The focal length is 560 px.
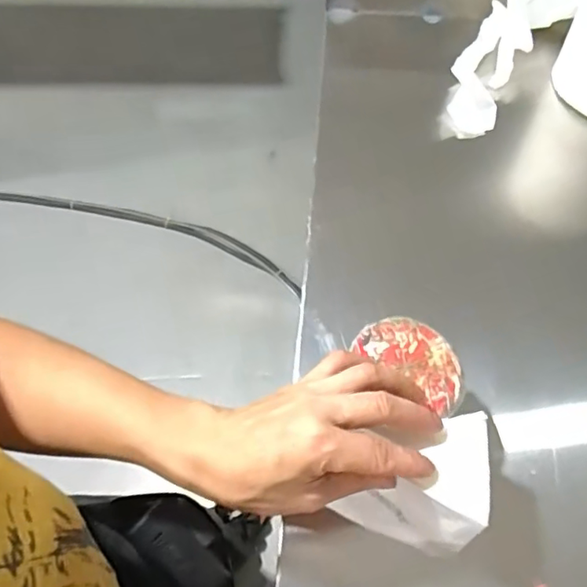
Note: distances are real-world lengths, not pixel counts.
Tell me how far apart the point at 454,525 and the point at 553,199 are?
55.3 centimetres

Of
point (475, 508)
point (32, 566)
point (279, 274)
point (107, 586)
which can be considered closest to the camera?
point (32, 566)

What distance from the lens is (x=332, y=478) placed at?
1.125ft

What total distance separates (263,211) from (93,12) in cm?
128.7

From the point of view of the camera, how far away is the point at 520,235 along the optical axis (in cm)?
80.0

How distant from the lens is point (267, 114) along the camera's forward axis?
185.2 centimetres

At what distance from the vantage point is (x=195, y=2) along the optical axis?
2344 mm

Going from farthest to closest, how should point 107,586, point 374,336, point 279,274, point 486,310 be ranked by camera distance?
point 279,274 > point 486,310 > point 374,336 > point 107,586

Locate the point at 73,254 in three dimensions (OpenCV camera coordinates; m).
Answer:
(-0.600, -0.118, 1.626)

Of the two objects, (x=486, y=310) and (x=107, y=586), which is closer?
(x=107, y=586)

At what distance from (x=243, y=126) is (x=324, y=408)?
1627mm

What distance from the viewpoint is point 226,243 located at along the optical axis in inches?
65.40

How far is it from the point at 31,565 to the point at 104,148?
1692mm

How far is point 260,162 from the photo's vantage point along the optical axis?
5.754 ft

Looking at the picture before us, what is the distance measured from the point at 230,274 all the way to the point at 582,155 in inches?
42.35

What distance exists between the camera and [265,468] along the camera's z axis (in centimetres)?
32.7

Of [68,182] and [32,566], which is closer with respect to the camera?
[32,566]

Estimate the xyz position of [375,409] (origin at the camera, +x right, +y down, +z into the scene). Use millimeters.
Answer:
(49, 67, 335)

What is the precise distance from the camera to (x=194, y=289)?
62.31 inches

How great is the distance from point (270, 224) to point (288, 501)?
1464 mm

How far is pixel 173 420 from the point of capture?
1.205 feet

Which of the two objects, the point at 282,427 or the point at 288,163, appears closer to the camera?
the point at 282,427

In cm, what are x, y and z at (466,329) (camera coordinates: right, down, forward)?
(27.8, 5.6, 87.6)
